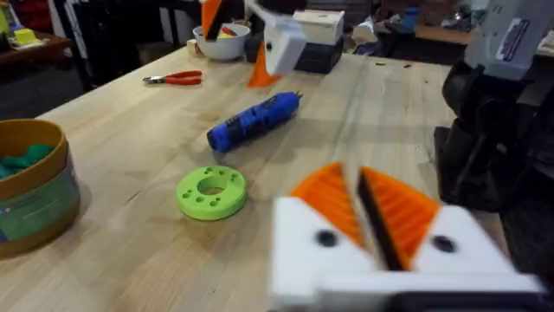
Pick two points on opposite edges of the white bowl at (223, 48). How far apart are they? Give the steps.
Real size ~ 11.9 cm
Opposite edges: (197, 42), (244, 42)
Size in pixels = 244 - 197 = 47 px
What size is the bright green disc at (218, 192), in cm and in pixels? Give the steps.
Real size ~ 8.6 cm
Opposite edges: (177, 192), (246, 192)
Size in pixels = 246 - 177 = 69 px
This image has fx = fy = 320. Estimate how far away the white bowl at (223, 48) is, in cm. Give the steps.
Distance from the camera = focal length * real size / size in pixels = 320 * 11.9 / 47 = 81.0 cm
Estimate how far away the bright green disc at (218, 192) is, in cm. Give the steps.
Distance from the camera = focal length * real size / size in pixels = 320 * 8.6 / 69 = 39.9 cm
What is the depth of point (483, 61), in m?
0.357
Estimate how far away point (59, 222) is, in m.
0.350
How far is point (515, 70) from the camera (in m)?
0.347
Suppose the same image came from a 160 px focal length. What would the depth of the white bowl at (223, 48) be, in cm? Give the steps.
Distance from the camera = focal length * real size / size in pixels = 160 * 11.9 / 47 = 40.5 cm
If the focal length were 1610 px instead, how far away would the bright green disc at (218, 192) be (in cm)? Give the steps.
Distance from the camera = focal length * real size / size in pixels = 1610 * 8.6 / 69 = 200.7 cm
